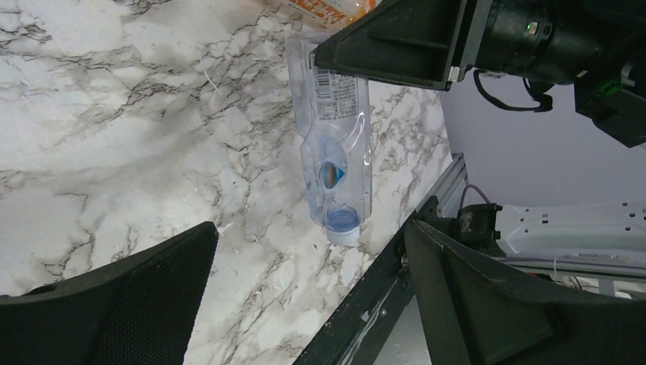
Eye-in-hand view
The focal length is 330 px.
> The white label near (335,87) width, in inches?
1.1 in
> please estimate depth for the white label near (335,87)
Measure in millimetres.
217 mm
